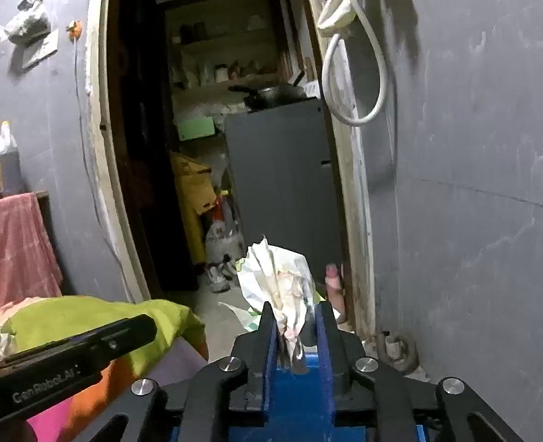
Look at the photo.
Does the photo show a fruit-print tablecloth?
No.
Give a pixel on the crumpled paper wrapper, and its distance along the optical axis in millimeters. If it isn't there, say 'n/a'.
(277, 279), 119 millimetres
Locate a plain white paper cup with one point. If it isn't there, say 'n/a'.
n/a
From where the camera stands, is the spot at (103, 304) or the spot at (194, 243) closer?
The spot at (103, 304).
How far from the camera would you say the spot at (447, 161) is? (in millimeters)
503 millimetres.
